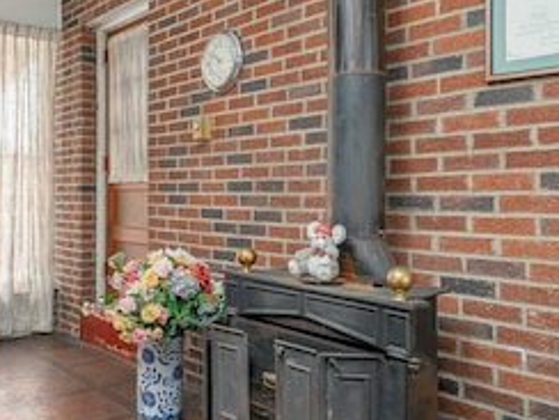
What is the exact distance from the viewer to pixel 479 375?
2.20 metres

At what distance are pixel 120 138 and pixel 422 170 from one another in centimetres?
257

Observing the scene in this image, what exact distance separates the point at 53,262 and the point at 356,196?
3.30 m

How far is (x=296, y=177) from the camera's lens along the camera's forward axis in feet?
9.08

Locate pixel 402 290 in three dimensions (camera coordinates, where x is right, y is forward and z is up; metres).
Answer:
(0.34, 1.83, -0.23)

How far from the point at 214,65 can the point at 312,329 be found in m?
1.69

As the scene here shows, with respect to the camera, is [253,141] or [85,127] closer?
[253,141]

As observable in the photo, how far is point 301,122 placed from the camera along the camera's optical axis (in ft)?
9.00

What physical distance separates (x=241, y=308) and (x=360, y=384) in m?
0.57

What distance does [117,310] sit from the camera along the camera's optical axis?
278cm

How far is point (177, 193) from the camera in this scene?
3449mm

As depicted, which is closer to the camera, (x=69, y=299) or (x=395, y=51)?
(x=395, y=51)

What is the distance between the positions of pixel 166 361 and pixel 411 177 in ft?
4.68

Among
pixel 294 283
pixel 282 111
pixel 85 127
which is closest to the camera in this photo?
pixel 294 283

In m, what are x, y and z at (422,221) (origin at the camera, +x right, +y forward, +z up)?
(0.51, 2.33, -0.04)

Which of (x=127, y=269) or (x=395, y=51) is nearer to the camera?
(x=395, y=51)

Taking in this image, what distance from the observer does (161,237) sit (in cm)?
354

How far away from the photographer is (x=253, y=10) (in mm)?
2962

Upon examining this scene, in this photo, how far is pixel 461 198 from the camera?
2235mm

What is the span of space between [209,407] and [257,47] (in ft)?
5.51

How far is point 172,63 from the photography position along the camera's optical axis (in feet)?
11.5

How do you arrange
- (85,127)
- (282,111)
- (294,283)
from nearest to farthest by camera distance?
(294,283)
(282,111)
(85,127)

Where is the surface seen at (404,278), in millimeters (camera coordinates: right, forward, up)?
(348, 1830, -199)
